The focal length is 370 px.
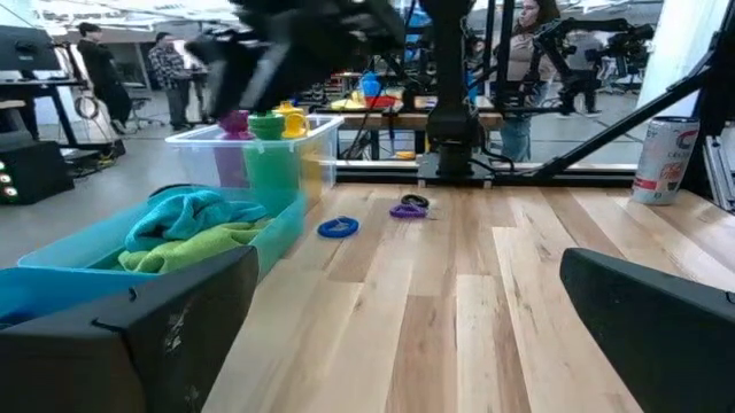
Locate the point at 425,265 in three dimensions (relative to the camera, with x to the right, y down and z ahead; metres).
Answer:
(0.070, 0.078, 0.479)

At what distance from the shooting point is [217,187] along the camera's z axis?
623 mm

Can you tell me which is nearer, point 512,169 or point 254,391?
point 254,391

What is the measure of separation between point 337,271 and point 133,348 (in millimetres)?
425

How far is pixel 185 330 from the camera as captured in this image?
0.066 m

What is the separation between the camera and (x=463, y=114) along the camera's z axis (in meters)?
0.672

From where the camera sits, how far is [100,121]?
3272mm

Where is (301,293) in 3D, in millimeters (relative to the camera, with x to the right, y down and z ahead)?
(-80, 102, 431)

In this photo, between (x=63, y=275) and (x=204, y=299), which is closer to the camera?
(x=204, y=299)

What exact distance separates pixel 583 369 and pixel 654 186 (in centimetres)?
48.8

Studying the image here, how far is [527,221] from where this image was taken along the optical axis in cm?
59.5

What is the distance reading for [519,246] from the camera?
0.518m

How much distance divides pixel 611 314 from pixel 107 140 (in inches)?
163.57

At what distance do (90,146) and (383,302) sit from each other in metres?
3.979

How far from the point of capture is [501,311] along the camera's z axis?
388mm

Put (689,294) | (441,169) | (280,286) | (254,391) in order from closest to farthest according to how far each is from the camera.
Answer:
(689,294), (254,391), (280,286), (441,169)

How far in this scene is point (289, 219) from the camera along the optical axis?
513 millimetres

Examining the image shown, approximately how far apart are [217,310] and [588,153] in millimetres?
813

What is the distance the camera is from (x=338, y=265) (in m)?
0.486

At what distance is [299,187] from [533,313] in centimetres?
38.5

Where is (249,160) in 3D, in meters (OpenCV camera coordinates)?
(-0.191, -0.071, 0.586)

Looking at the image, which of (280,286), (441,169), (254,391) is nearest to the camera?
(254,391)

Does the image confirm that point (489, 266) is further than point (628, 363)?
Yes
